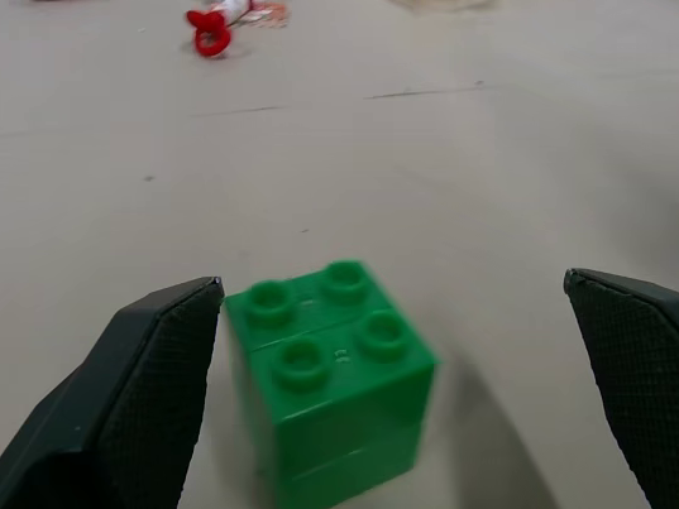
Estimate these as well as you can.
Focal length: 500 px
Estimate the camera's range to the green cube. Measure in centimetres. If it isn't there, say 'null'. Answer: 9.2
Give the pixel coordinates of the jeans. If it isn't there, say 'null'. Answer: null
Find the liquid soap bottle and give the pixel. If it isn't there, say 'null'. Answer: null
